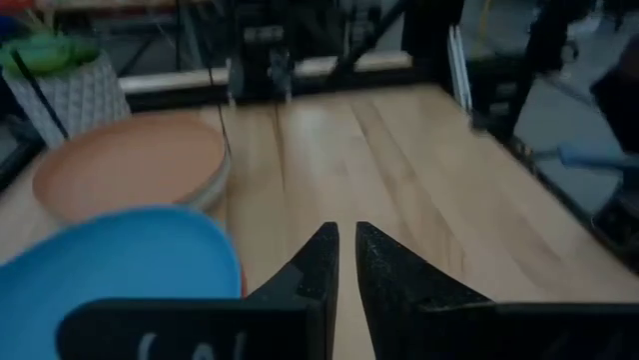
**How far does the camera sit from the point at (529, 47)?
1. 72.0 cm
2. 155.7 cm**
1. 72.0 cm

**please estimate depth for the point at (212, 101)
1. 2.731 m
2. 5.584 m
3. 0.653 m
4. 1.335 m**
3. 0.653 m

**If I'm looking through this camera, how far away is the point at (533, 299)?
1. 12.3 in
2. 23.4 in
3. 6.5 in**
1. 12.3 in

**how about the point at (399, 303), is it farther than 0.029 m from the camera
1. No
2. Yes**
2. Yes

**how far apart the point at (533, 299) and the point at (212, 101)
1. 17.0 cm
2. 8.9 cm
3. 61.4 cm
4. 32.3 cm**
3. 61.4 cm

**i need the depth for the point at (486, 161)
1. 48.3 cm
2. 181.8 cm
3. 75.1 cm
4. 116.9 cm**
1. 48.3 cm

